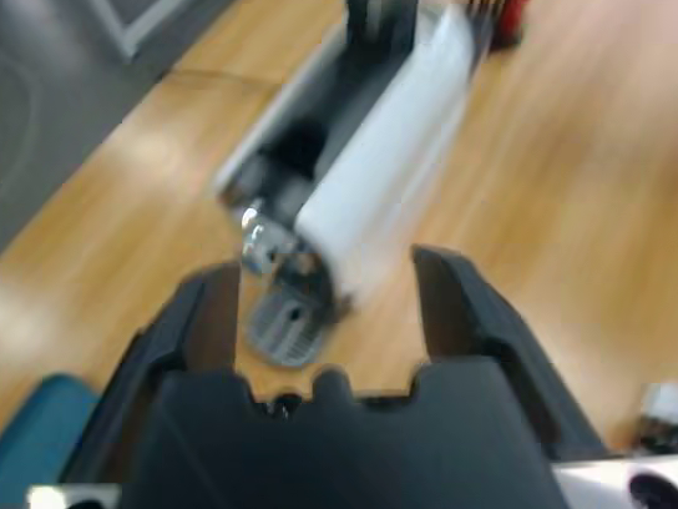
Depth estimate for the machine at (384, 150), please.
24.4 cm

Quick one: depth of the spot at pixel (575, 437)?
5.9 cm

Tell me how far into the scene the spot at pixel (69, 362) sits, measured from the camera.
38.9 cm

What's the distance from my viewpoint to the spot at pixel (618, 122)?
48.6 cm

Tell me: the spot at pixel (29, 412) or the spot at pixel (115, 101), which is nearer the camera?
The spot at pixel (29, 412)

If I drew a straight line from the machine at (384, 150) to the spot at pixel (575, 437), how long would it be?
20.9 cm

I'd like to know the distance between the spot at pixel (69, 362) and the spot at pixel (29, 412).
6.2 cm

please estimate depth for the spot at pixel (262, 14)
59.1 cm

